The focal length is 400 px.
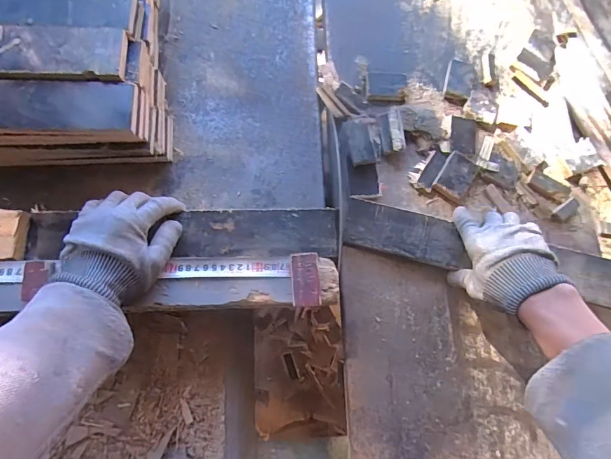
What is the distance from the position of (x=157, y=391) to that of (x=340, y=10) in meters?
0.64

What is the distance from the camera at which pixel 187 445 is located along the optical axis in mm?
521

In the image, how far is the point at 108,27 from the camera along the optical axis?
0.48m

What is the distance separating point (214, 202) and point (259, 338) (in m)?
0.48

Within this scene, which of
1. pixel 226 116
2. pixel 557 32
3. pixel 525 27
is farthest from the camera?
pixel 557 32

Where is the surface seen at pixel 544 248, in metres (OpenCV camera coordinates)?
(0.265, 0.021, 0.444)

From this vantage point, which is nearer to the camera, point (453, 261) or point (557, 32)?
point (453, 261)

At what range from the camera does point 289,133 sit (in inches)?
23.18

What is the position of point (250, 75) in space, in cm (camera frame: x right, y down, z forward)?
(-8.3, -23.3, 60.7)

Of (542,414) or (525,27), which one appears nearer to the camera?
(542,414)

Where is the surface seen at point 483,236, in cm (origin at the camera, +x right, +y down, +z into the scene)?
(20.8, 0.8, 46.9)

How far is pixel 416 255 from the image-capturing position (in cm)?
53.7

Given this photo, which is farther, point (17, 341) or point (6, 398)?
point (17, 341)

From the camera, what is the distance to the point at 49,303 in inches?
14.16

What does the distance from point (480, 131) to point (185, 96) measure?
0.45m

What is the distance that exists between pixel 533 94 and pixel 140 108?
1.908ft

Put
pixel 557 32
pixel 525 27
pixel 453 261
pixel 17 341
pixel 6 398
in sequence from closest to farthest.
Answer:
pixel 6 398 → pixel 17 341 → pixel 453 261 → pixel 525 27 → pixel 557 32

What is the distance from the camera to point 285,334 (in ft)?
3.00

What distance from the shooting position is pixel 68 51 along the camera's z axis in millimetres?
469

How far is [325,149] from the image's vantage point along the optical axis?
583 mm

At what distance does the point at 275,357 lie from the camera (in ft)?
2.98

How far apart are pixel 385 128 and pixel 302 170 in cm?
13.9

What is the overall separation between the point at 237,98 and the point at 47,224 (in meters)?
0.30
